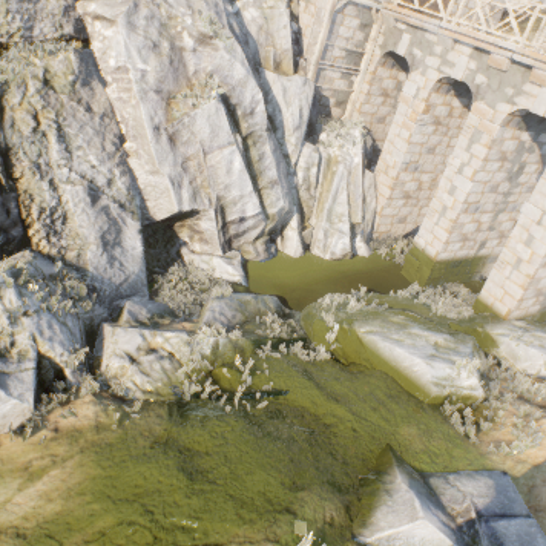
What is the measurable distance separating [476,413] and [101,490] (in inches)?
300

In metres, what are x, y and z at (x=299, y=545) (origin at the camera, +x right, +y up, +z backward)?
(0.42, -3.79, -7.58)

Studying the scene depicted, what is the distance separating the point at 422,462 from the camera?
9.69 meters

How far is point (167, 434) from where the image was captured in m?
9.47

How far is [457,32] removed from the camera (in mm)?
14075

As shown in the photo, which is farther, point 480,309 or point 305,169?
point 305,169

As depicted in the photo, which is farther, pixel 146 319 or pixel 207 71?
pixel 207 71

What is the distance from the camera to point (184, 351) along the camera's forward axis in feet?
35.8

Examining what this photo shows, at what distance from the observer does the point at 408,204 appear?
730 inches

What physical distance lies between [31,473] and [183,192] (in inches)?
300

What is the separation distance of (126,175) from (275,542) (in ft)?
31.5

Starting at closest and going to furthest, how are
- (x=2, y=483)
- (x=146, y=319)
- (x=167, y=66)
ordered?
1. (x=2, y=483)
2. (x=146, y=319)
3. (x=167, y=66)

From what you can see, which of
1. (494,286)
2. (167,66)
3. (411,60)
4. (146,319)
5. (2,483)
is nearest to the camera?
(2,483)

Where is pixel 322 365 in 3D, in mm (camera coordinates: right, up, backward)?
(1192, -2048, -11643)

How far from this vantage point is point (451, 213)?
604 inches

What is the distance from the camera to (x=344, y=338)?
12.2m

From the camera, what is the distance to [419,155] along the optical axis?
1716 centimetres

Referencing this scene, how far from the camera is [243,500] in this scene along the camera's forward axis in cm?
826

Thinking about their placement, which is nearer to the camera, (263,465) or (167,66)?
(263,465)

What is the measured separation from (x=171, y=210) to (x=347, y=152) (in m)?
7.15

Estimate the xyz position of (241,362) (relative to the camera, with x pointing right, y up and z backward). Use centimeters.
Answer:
(-63, -185, -1106)

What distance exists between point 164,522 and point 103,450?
1934mm

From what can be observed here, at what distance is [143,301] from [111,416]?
373 centimetres
